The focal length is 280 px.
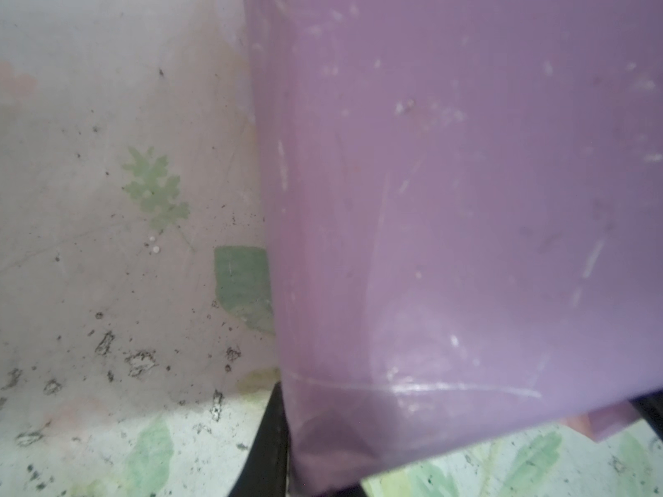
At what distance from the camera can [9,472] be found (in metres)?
0.097

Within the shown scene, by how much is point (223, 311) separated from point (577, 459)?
0.687 feet

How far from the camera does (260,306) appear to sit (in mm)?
124

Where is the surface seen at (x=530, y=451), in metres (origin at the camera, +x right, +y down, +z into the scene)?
(0.105, 0.101, 0.168)

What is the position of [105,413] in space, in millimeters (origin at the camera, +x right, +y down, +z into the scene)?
(-93, 64, 106)

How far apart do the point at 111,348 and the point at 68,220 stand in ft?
0.172

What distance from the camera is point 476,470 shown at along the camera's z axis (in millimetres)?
159

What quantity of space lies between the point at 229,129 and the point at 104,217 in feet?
0.207

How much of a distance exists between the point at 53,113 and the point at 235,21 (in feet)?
0.278

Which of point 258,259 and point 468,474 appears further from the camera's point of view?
point 468,474

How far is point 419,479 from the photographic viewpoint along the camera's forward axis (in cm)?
14.9

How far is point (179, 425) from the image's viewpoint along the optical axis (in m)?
0.115

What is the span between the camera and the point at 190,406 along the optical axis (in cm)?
11.6

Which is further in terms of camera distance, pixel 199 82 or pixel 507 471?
pixel 507 471

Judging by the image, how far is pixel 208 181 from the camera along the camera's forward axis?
11.7 cm

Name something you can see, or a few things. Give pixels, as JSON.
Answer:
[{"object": "paper", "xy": [470, 215]}]

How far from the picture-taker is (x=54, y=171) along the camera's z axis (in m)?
0.099
